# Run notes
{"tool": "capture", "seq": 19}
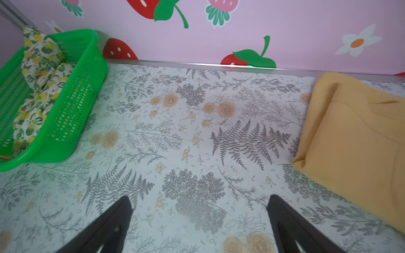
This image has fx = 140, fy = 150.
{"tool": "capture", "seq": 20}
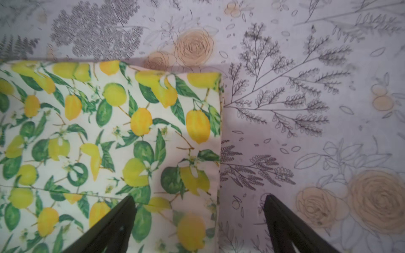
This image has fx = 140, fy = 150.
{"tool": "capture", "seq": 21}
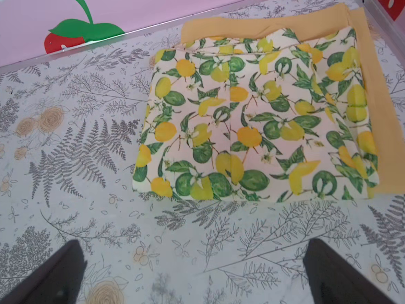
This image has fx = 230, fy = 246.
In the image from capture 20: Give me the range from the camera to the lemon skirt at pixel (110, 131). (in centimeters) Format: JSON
{"estimate_cm": 13.3}
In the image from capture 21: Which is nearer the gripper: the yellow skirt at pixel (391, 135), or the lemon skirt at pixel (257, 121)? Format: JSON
{"estimate": "lemon skirt"}
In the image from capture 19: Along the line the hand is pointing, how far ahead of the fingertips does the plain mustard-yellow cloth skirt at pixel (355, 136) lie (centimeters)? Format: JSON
{"estimate_cm": 14.4}
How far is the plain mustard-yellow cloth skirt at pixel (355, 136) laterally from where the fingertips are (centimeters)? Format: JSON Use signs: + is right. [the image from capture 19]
{"right_cm": 25.8}
